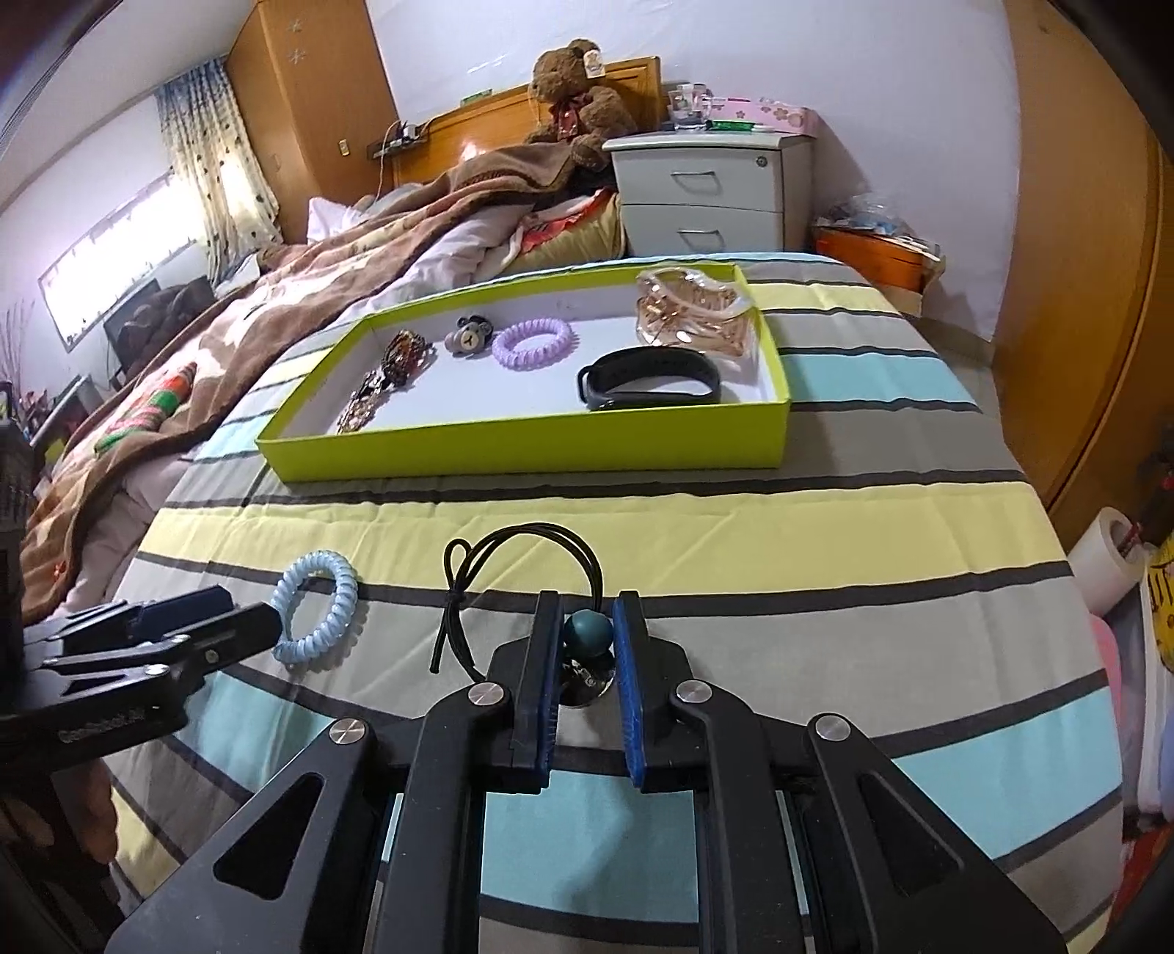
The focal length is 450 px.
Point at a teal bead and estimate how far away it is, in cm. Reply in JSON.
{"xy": [585, 630], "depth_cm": 10.8}
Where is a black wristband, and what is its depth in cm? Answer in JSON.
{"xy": [625, 365], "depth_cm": 21.5}
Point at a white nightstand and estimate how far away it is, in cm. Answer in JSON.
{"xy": [690, 190], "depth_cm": 78.8}
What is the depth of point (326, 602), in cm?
16.7
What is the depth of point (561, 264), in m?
0.886
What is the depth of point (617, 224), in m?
0.941
